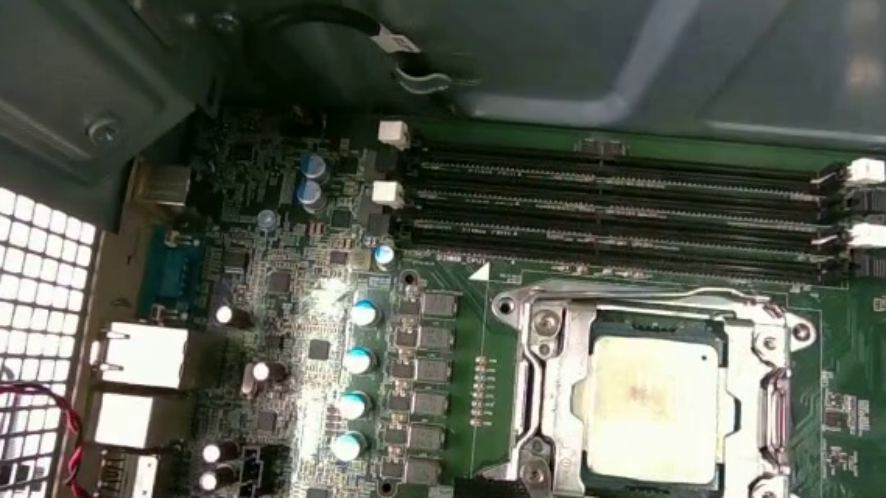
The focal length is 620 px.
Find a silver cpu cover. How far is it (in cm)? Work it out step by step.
Location: (654, 391)
Opposite edges: (515, 405), (789, 418)
Size in pixels = sqrt((789 - 515)^2 + (418 - 405)^2) = 274 px
Physical size: about 8.3 cm
Distance from the camera = focal length * physical size / size in pixels = 620 * 8.3 / 274 = 18.8 cm
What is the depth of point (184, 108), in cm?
16.2
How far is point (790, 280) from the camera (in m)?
0.197
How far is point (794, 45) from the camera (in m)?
0.154
